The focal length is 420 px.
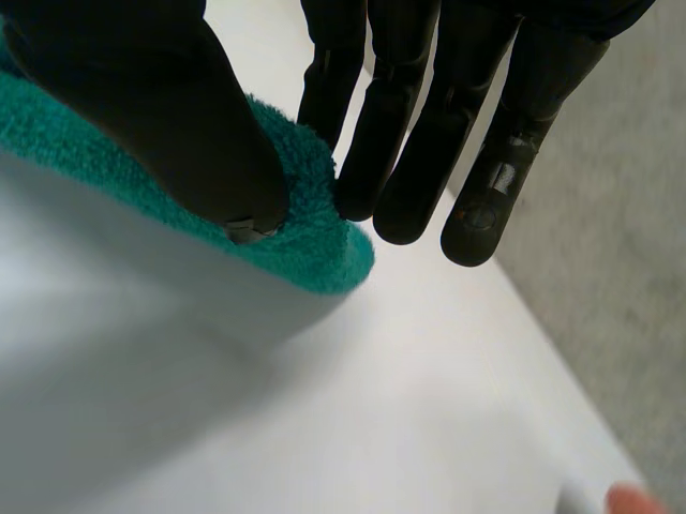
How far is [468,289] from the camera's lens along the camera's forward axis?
19.15 inches

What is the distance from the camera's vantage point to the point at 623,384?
560 mm

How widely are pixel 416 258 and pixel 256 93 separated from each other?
8.67 inches

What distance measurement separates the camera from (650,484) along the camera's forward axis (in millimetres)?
557

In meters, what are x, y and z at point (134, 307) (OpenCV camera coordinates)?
(-0.095, 0.025, 0.194)

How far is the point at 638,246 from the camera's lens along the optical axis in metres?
0.532

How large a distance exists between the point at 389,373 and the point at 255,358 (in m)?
0.110

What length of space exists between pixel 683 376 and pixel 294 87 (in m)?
0.587

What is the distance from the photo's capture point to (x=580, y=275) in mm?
573

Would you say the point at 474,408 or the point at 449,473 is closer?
the point at 449,473

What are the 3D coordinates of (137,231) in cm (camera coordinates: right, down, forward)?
(-10.4, -1.1, 21.7)

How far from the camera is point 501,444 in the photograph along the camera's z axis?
0.345m

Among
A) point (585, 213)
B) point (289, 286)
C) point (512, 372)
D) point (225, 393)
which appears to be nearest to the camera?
point (225, 393)

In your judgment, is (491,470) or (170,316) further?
(491,470)

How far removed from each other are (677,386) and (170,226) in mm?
625

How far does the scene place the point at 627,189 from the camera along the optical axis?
20.92 inches

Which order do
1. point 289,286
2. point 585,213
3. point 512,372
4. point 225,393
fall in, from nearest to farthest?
point 225,393 < point 289,286 < point 512,372 < point 585,213

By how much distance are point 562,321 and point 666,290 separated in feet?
0.418

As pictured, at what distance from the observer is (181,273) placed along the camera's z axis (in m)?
0.222

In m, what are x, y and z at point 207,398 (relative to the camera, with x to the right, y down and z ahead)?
(-0.061, 0.067, 0.194)

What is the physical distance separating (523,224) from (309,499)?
518mm

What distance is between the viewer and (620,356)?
1.832ft

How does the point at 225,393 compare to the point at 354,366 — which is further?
the point at 354,366
